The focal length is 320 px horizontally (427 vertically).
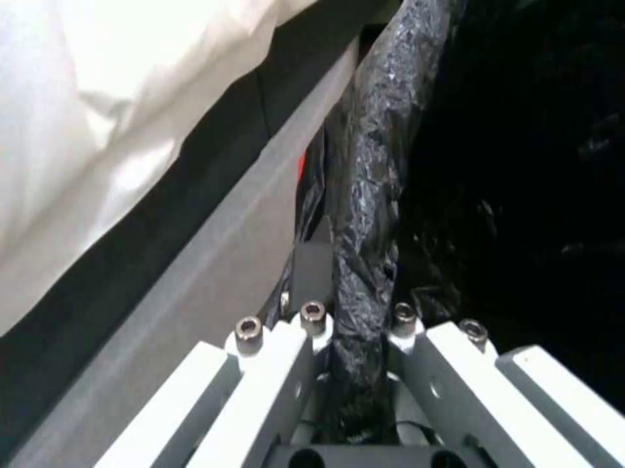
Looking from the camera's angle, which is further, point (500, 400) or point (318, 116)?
point (318, 116)

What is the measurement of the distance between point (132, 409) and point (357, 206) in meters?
0.302

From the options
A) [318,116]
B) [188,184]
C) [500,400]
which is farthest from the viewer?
[318,116]

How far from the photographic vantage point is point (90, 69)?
179 mm

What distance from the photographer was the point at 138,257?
28.8 cm

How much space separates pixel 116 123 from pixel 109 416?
0.645ft

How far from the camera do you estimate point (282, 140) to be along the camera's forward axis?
0.467m

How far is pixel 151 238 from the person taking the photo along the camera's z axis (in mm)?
297

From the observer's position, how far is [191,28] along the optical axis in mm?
236

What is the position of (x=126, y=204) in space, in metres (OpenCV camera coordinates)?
(-0.145, -0.019, 0.242)

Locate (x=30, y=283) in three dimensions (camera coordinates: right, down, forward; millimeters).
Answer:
(-174, 21, 192)

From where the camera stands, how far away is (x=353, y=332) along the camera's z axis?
92mm

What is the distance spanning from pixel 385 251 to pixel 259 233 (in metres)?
0.326

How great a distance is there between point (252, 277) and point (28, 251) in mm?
256

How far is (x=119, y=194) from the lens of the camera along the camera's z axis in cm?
23.1

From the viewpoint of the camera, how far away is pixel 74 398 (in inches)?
9.94

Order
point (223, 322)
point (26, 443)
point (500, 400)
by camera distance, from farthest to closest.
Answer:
point (223, 322), point (26, 443), point (500, 400)

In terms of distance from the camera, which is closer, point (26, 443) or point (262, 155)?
point (26, 443)

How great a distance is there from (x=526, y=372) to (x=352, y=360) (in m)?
0.042

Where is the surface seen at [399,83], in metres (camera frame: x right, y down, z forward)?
(0.028, -0.039, 0.107)

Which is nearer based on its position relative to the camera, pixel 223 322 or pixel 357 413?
pixel 357 413

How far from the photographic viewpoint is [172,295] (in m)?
0.315
